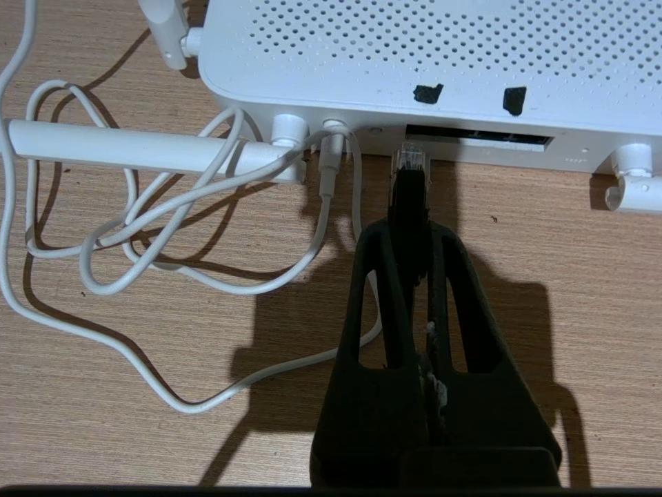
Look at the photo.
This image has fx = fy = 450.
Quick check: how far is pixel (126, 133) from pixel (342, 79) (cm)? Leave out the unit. 8.5
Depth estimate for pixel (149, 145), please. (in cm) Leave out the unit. 17.6
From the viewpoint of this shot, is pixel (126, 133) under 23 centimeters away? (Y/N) Y
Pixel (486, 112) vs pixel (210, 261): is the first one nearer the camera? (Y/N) Y
